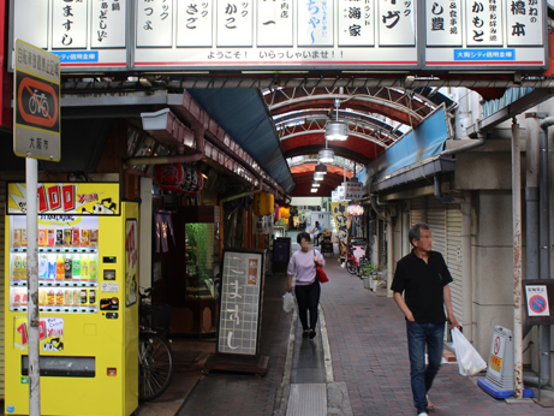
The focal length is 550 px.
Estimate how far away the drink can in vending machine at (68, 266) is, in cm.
584.4
